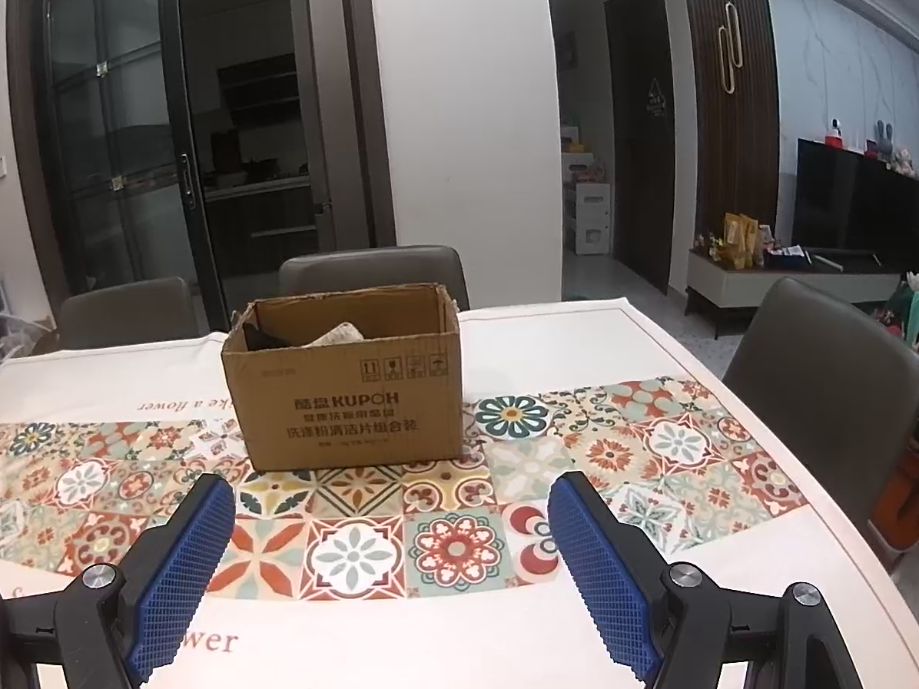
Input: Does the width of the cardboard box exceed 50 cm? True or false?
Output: false
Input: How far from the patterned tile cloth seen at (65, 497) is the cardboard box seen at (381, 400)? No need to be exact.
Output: Around 42 cm.
